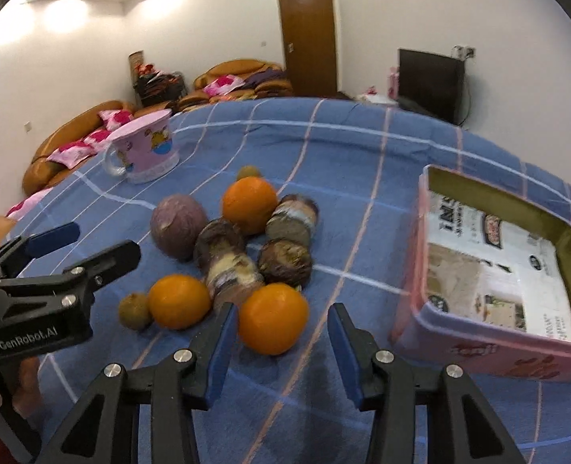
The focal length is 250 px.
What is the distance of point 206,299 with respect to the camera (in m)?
0.14

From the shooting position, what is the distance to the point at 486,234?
0.573 feet

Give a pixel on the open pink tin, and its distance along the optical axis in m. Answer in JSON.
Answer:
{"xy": [430, 322], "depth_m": 0.092}

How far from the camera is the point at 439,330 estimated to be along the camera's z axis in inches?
3.53

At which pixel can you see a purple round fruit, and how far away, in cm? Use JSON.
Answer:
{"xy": [178, 227], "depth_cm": 15.9}

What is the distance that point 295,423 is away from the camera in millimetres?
95

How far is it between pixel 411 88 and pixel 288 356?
1.99 meters

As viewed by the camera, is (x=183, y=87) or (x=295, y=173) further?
(x=183, y=87)

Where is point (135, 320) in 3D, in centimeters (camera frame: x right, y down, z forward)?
(-9.7, 5.6, 12.9)

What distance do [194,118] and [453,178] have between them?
1.304 feet

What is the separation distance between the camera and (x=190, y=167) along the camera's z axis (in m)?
0.31

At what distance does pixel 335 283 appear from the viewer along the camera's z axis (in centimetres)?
16.0

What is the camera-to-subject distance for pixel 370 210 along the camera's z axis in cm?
21.3

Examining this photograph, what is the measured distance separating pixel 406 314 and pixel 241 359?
9.4 cm

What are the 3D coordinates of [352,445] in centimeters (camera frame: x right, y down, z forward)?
(3.4, 10.3, 8.3)

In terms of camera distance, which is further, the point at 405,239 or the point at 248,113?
the point at 248,113

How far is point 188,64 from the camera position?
10.520 ft

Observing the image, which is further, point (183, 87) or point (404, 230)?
point (183, 87)

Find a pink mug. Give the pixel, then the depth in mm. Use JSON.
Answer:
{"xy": [147, 151], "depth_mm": 277}

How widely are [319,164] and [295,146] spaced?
42 mm
